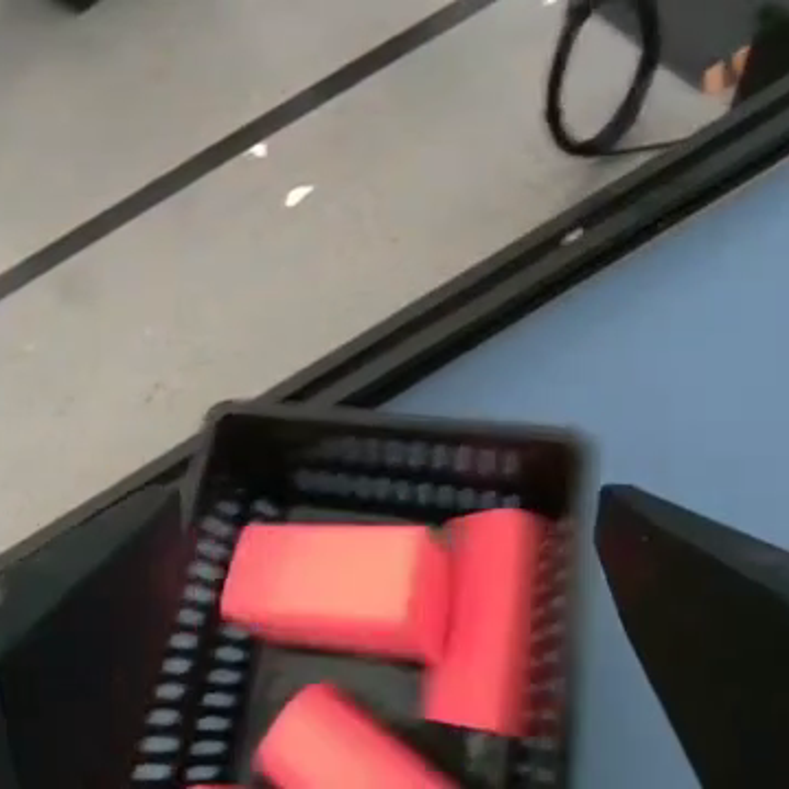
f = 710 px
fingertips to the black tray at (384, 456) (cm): 10.0
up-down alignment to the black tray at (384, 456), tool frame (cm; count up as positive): -3.1
